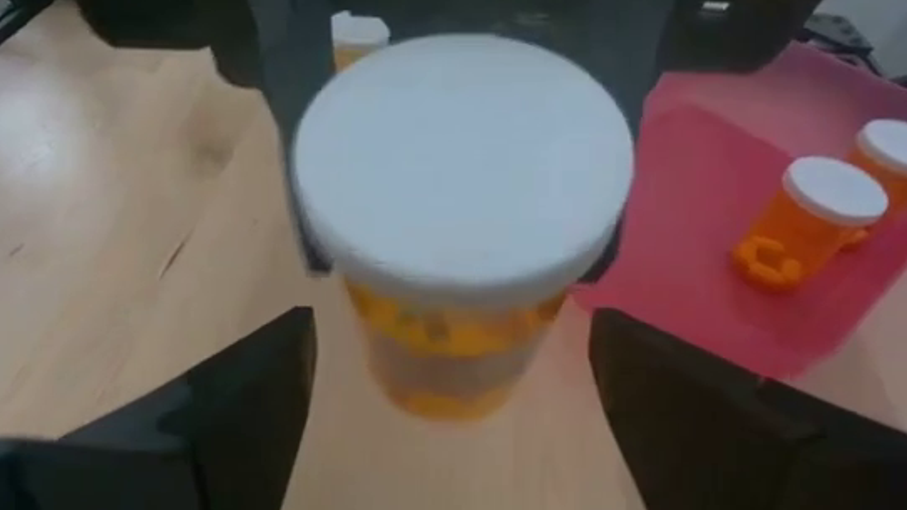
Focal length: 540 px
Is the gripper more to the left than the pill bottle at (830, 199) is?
Yes
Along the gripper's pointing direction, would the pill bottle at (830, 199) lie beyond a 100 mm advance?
Yes
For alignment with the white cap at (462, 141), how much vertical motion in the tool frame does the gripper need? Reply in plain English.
According to the wrist camera, the white cap at (462, 141) sits relative to the claw's center line at 44 mm up.
